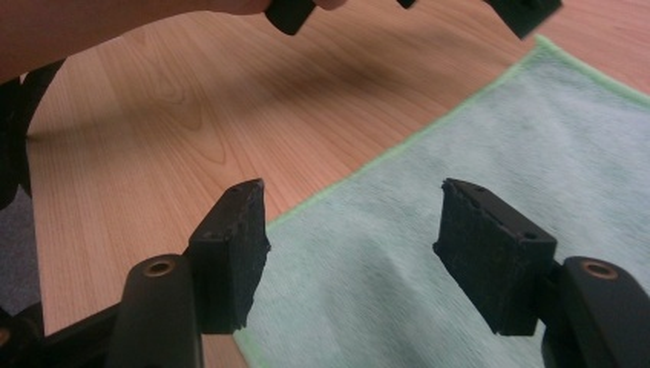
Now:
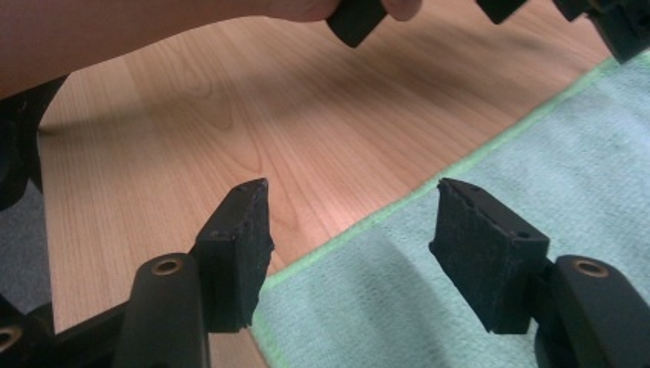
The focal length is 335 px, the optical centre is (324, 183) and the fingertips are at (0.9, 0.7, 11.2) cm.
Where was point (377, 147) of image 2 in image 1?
[327, 138]
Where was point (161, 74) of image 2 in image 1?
[139, 84]
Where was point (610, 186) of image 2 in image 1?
[516, 159]
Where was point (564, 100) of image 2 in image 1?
[489, 91]
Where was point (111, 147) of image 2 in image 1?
[92, 149]
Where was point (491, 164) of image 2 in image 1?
[421, 147]
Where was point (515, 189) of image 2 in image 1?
[439, 166]
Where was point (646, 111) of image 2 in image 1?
[555, 97]
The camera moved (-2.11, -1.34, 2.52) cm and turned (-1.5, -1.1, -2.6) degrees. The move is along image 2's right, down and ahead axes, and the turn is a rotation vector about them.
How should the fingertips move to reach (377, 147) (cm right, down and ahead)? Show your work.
In image 1: (327, 138)
Lens distortion: small
With the camera's turn undone = (327, 138) rotated by (1.5, 1.1, 2.6) degrees = (336, 129)
Shift in x = 336 − 377 = -41 px
Pixels from centre = 336 − 324 = 12 px
Depth = (focal length × move right − pixels from centre × move ahead) / shift = (335 × (-2.11) − 12 × 2.52) / (-41) = (-706.85 − 30.24) / (-41) = -737.09 / (-41) = 18.0 cm
Right of the camera = (x − centre x) × depth / focal length = (377 − 324) × 18.0 / 335 = 2.8 cm
Down from the camera = (y − centre y) × depth / focal length = (147 − 183) × 18.0 / 335 = -1.9 cm
Offset = (right, down, depth) − fingertips = (2.8, -1.9, 18.0) − (0.9, 0.7, 11.2) = (1.9, -2.6, 6.8) cm
Is that point where the fingertips would close? no
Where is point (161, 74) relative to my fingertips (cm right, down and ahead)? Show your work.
In image 1: (139, 84)
Lens distortion: small, but the shift is too small to rely on once the turn is undone
Estimated depth ≈ 23.4 cm
Right of the camera = (x − centre x) × depth / focal length = (161 − 324) × 23.4 / 335 = -11.4 cm
Down from the camera = (y − centre y) × depth / focal length = (74 − 183) × 23.4 / 335 = -7.6 cm
Offset = (right, down, depth) − fingertips = (-11.4, -7.6, 23.4) − (0.9, 0.7, 11.2) = (-12.3, -8.3, 12.2) cm
Is that point where the fingertips would close? no
